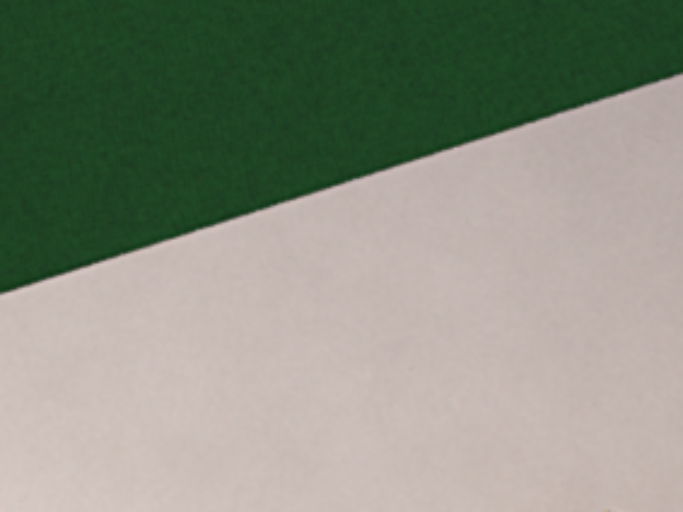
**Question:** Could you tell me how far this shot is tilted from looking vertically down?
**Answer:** 26 degrees

